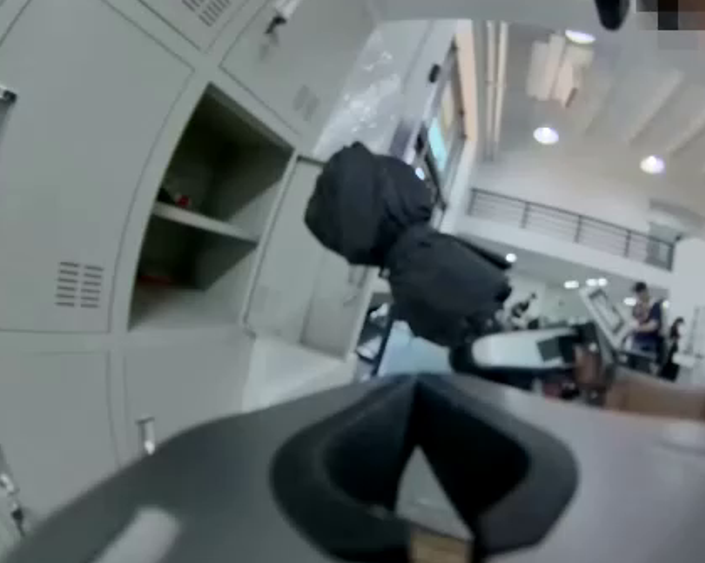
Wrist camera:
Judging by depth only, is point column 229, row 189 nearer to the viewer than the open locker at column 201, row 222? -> No
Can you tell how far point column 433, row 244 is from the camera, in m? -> 0.202 m
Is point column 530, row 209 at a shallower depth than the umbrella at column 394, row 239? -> No
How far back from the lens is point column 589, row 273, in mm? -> 4033 mm
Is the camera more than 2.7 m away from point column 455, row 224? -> Yes
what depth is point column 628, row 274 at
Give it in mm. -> 3550 mm
